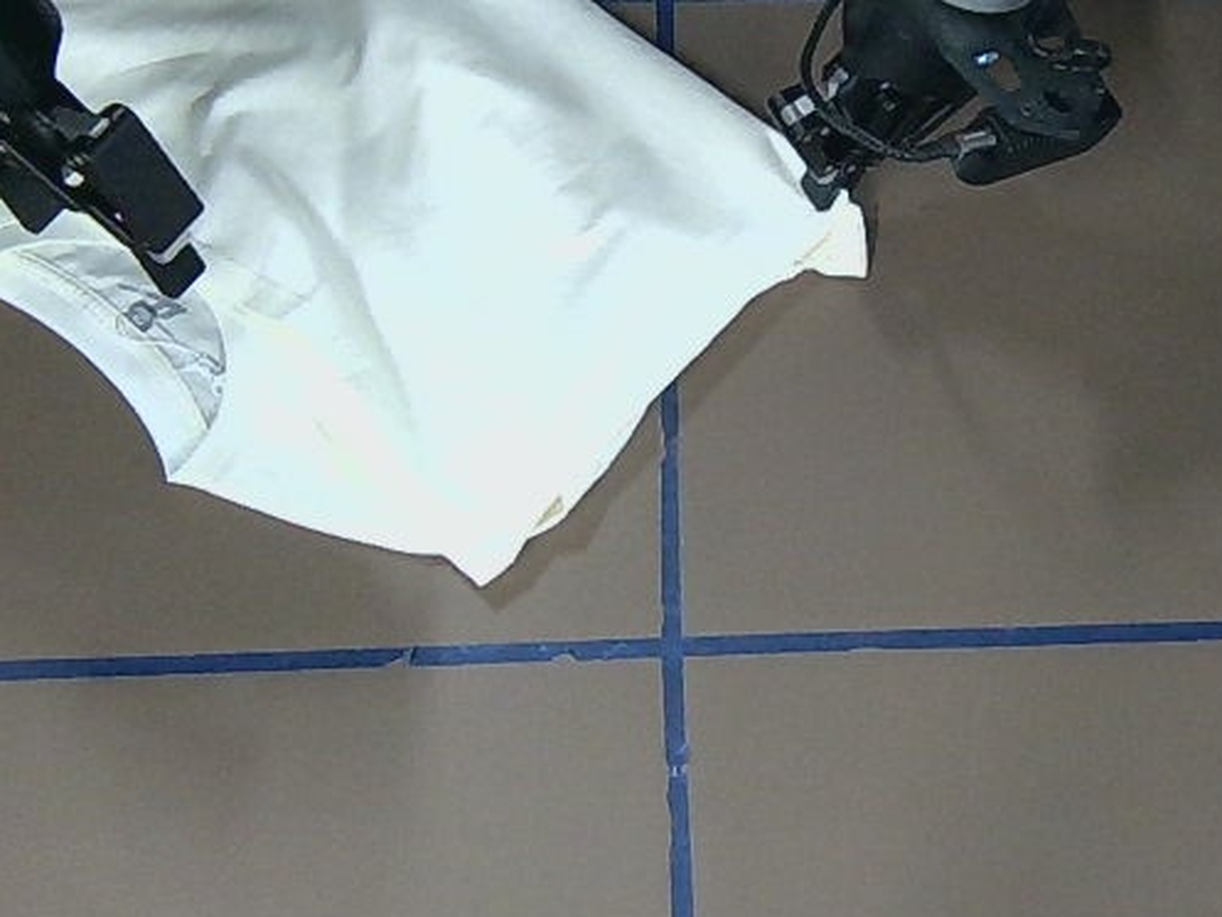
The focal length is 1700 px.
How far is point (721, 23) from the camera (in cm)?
99.1
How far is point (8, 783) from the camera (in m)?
0.790
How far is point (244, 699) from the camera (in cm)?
81.3
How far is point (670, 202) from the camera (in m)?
0.911
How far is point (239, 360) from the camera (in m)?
0.879
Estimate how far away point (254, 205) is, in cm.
91.0
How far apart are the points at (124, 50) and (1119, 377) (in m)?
0.581
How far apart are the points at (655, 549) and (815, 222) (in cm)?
19.8
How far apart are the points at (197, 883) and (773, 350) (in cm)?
38.3
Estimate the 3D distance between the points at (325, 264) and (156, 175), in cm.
21.4
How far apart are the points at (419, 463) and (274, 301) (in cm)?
12.5
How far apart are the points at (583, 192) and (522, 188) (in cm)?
3.4
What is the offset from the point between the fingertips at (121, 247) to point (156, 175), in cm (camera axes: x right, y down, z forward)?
4.8, -1.9, -8.8
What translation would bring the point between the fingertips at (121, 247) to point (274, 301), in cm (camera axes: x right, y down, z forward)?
3.0, 1.5, 12.6
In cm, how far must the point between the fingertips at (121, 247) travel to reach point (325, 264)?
13.7
